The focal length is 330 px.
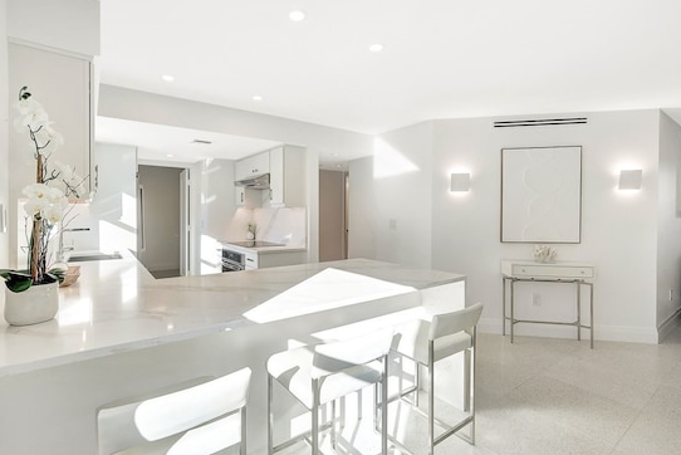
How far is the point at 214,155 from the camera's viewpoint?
468 cm

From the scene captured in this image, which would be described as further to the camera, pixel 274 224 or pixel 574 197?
pixel 274 224

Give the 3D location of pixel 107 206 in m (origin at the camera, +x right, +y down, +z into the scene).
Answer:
(-2.82, -0.25, 3.85)

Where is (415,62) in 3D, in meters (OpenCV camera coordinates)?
(0.55, -1.24, 2.54)

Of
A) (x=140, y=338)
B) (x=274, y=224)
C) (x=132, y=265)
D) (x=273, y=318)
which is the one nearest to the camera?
(x=140, y=338)

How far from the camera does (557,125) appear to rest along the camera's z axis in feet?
12.9

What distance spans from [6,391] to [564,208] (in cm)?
469

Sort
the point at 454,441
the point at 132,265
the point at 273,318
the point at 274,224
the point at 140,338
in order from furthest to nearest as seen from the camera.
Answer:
the point at 274,224, the point at 132,265, the point at 454,441, the point at 273,318, the point at 140,338

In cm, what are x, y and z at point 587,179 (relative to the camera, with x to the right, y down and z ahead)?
(272, -54, 390)

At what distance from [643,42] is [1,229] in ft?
12.2

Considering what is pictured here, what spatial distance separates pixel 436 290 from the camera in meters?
2.37

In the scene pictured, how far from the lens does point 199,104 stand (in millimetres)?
3316

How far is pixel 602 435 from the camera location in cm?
222

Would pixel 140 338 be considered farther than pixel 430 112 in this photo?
No

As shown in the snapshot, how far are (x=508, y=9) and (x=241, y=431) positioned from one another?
7.90 feet

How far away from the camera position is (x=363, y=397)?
2.27 meters

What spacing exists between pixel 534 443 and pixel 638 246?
112 inches

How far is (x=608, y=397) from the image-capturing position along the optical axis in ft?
8.79

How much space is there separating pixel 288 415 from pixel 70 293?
139 cm

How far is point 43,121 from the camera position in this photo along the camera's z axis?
3.68ft

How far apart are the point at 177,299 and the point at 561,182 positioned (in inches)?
161

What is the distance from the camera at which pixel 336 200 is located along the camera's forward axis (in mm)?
6796

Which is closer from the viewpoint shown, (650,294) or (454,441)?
(454,441)
